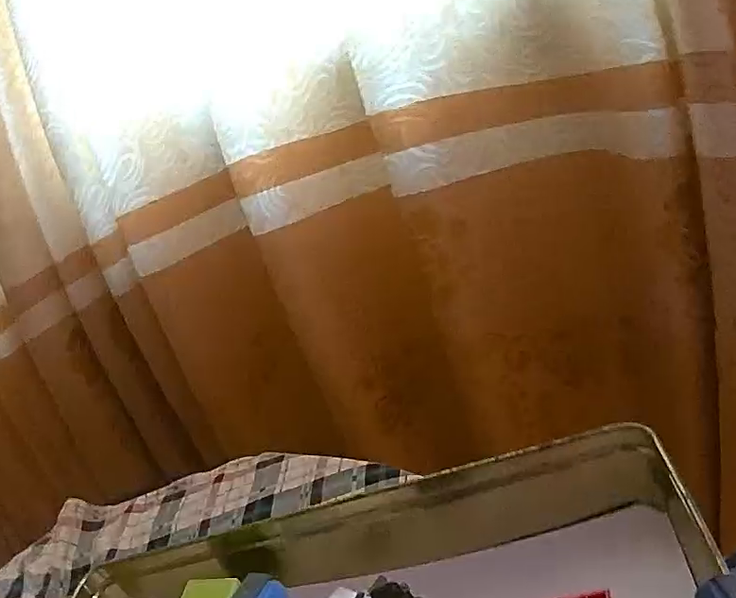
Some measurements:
Is it the case that pixel [676, 298] is closer to the camera than pixel [413, 268]? Reply YES or NO.
Answer:
YES
Check: pixel [213, 308] nearer than 120 centimeters to camera? Reply YES or NO.
Answer:
YES
Tell me the distance from the viewpoint to pixel [265, 384]. Round it.
Answer:
Maybe 60 centimeters.
How far is pixel [514, 199] from me, looking through this camera? Round it.
Answer:
That's 43 centimeters.
how far pixel [370, 477] from pixel [213, 308]
Round it.
Answer:
About 31 centimeters, straight-line.
Guess how far pixel [701, 191] is from the lens. Round it.
Answer:
Roughly 33 centimeters.
Would pixel [370, 477] be more than 70 centimeters from the camera in this shot? Reply YES or NO.
Answer:
NO
I want to know how far pixel [514, 199] is from pixel [676, 298]. Round it.
Answer:
I'd say 14 centimeters.
